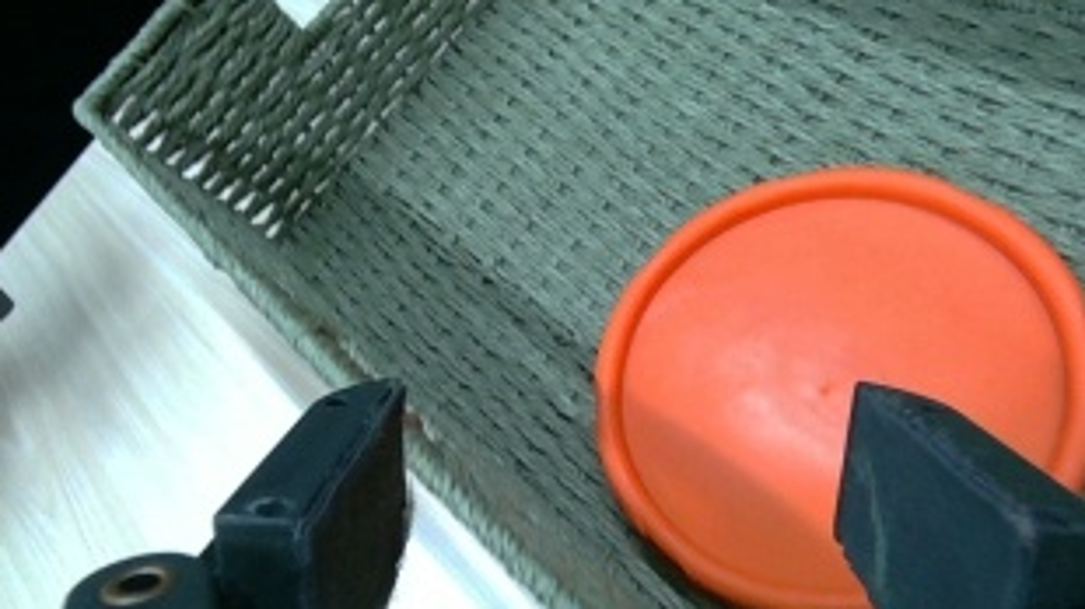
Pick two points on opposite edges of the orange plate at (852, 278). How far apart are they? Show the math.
Physical size ≈ 14.8 cm
Edge pixels: (628, 513), (1051, 252)
Size in the image = √((1051 − 628)² + (513 − 252)²) = 497 px
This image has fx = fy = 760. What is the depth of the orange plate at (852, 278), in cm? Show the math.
Depth = focal length × physical size / size in the image = 760 × 14.8 / 497 = 22.6 cm
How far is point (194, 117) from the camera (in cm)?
32.6
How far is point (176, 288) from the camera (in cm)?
42.6
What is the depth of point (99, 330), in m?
0.443
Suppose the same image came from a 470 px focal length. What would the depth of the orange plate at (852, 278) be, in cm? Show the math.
Depth = focal length × physical size / size in the image = 470 × 14.8 / 497 = 14.0 cm
